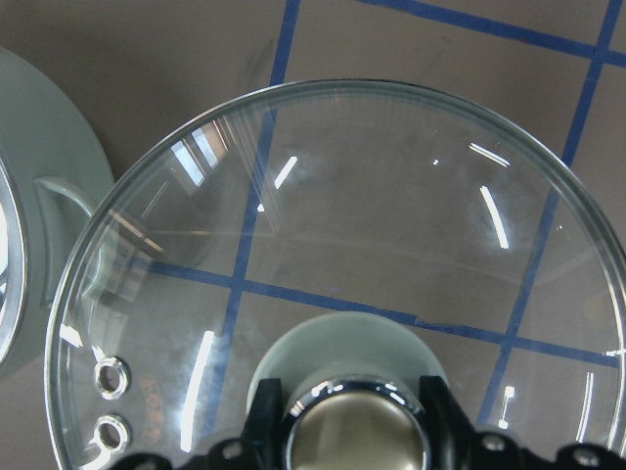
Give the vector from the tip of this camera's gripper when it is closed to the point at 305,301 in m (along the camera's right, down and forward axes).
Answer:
(-0.020, -0.001, 0.228)

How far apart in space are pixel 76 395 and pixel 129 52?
253 mm

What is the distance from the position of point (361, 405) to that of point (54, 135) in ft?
0.820

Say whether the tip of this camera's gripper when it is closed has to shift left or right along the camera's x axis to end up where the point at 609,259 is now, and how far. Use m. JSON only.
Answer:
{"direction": "right", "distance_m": 0.115}

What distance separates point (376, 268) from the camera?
0.366 m

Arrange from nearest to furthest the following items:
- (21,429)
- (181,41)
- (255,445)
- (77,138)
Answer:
(255,445)
(77,138)
(181,41)
(21,429)

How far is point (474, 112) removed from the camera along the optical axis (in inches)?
7.41

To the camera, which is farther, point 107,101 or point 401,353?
point 107,101

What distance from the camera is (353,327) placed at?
159 mm

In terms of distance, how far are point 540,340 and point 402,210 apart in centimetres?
17.8

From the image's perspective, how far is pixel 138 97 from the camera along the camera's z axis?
0.349 metres

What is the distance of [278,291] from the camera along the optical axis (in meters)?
0.391

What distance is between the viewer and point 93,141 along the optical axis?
1.069ft

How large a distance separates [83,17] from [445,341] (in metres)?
0.390

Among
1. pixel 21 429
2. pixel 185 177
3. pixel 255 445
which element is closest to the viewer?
pixel 255 445

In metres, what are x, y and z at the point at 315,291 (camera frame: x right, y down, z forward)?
(0.000, 0.048, 0.386)

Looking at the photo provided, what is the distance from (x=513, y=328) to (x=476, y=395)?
6.7 centimetres

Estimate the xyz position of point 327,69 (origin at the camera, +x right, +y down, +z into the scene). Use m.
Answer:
(0.009, -0.126, 0.345)

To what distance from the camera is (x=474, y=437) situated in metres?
0.113

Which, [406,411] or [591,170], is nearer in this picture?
[406,411]

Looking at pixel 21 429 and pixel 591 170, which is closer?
pixel 591 170

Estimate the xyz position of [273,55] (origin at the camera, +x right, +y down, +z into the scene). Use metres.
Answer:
(-0.031, -0.136, 0.343)

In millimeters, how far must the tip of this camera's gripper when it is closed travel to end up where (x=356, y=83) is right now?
125

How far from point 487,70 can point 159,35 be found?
0.816ft

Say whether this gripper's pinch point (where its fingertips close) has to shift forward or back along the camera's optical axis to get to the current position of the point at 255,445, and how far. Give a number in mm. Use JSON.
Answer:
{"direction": "back", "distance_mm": 46}

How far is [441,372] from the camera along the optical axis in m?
0.159

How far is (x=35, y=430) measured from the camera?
40.2cm
